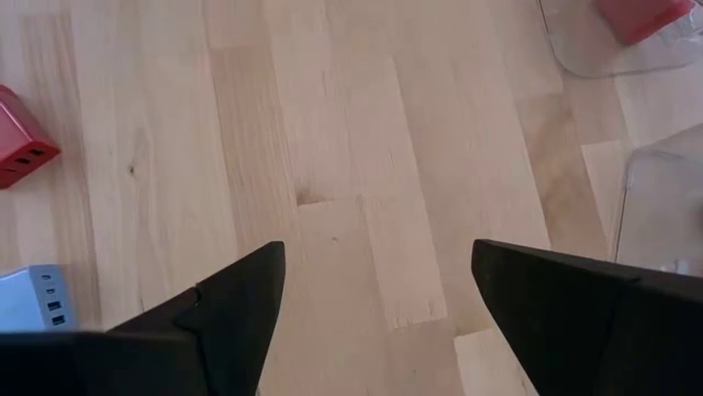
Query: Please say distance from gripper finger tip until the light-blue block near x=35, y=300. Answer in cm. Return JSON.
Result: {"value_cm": 22.8}
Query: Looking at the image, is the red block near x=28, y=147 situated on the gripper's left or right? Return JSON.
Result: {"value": "left"}
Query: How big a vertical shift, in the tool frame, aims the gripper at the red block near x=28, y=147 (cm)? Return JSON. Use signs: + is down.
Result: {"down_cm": -0.6}
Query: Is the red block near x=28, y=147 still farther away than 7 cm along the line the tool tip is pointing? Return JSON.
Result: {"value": true}
